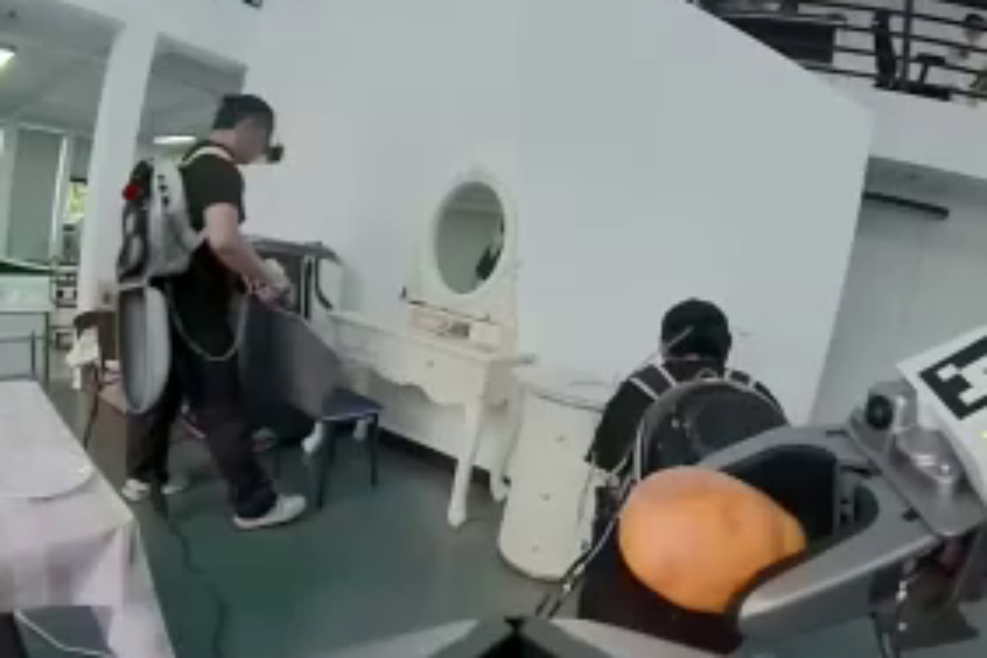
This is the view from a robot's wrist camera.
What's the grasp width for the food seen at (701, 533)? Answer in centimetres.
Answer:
6.2 centimetres
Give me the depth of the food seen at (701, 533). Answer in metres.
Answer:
0.203 metres
